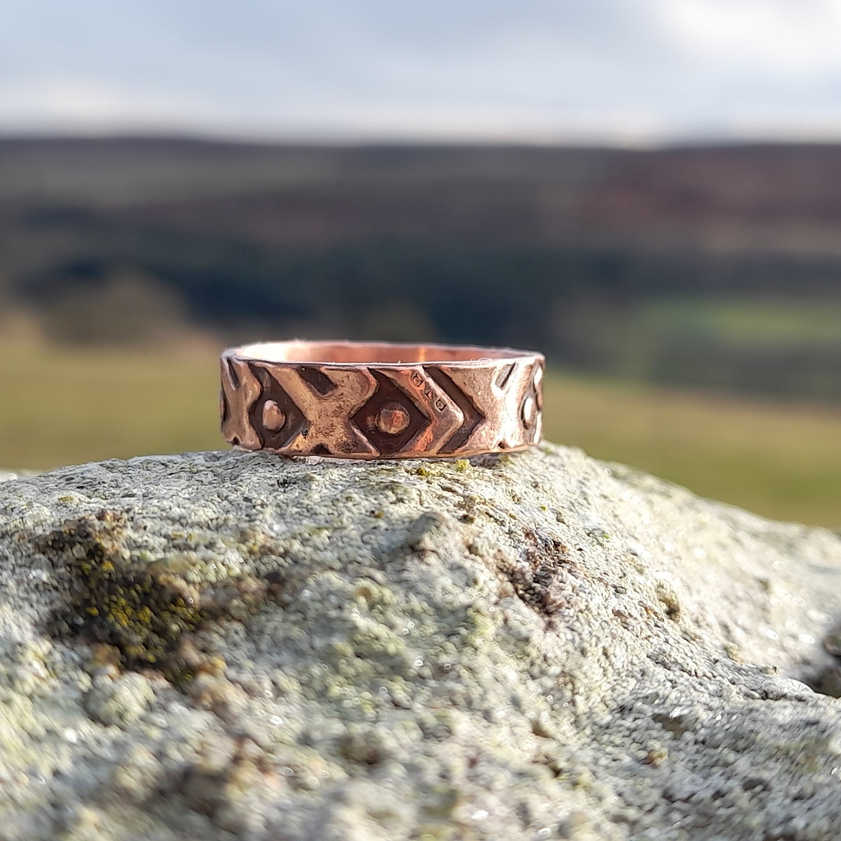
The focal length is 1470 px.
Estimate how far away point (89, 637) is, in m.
0.08
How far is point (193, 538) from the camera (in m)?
0.08
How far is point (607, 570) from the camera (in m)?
0.09
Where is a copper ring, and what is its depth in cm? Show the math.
Position in the image: (380, 400)
Edge pixels: (221, 397), (542, 402)
Size in pixels = sqrt((542 - 221)^2 + (402 - 397)^2) = 321 px
Physical size ≈ 2.1 cm
Depth = focal length * physical size / size in pixels = 1470 * 2.1 / 321 = 9.6 cm
